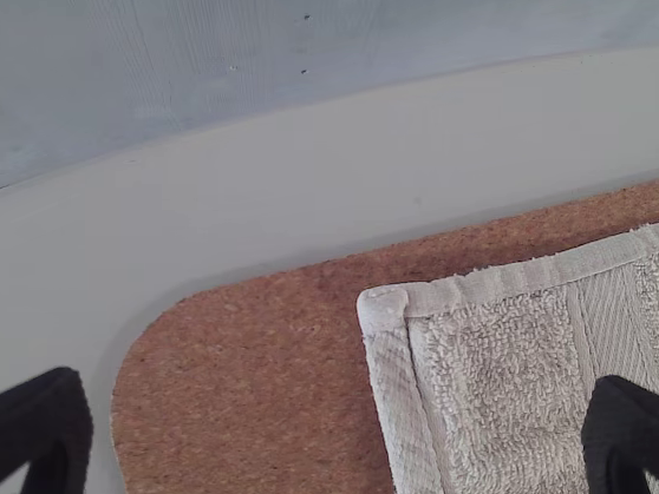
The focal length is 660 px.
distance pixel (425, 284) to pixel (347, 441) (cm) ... 4.8
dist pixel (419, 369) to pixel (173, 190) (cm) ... 8.6
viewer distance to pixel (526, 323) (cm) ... 17.9
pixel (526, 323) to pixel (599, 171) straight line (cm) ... 5.6
